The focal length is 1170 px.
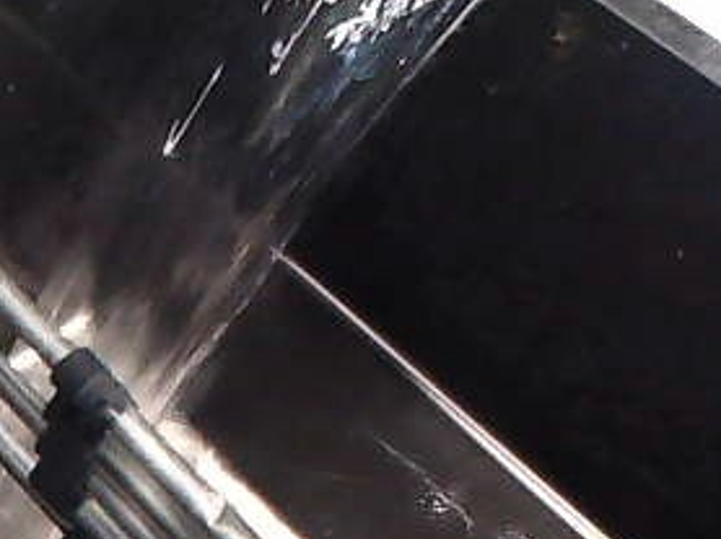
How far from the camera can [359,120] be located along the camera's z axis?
510mm

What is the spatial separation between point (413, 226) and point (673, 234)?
0.115 m

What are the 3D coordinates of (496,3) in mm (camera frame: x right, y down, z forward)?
(50, -99, 444)

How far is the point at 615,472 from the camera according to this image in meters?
0.511

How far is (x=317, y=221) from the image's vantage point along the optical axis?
0.550 metres

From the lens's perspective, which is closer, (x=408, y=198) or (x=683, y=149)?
(x=683, y=149)

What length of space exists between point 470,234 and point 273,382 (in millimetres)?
112

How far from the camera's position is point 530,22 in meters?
0.440

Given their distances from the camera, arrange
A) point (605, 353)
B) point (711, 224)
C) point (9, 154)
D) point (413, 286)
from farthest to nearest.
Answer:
point (413, 286) → point (605, 353) → point (711, 224) → point (9, 154)

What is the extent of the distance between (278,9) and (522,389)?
19.4 cm

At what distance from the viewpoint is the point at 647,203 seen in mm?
446

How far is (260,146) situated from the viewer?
536 mm

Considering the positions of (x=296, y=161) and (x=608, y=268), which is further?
(x=296, y=161)

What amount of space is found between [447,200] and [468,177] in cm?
1.6

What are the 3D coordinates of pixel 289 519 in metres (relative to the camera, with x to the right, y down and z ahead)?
(-0.030, 0.104, 0.491)

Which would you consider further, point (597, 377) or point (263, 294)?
point (263, 294)

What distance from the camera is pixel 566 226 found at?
0.471 metres

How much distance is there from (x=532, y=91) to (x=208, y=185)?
6.26 inches

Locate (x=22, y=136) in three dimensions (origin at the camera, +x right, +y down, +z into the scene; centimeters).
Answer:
(-11.7, -4.6, 39.7)

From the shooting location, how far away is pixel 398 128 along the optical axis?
1.632 ft

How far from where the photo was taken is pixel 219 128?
507 millimetres

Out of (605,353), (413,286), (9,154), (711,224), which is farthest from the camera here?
(413,286)

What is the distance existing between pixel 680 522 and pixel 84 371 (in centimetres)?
31.3
